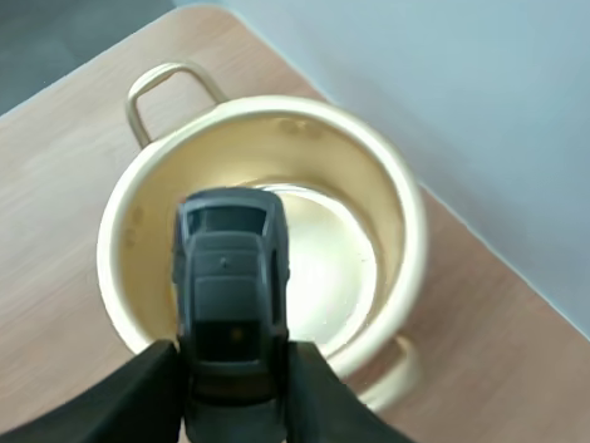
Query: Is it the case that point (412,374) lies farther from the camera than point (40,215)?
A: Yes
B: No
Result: B: No
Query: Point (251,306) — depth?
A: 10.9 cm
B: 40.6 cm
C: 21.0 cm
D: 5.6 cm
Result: A: 10.9 cm
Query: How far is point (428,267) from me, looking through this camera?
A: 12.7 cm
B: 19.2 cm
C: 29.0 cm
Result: C: 29.0 cm
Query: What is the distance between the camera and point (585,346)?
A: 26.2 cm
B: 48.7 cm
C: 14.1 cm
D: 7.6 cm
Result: A: 26.2 cm
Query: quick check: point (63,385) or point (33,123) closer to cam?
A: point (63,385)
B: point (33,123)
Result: A: point (63,385)
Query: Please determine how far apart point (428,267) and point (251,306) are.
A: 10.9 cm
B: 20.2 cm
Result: B: 20.2 cm
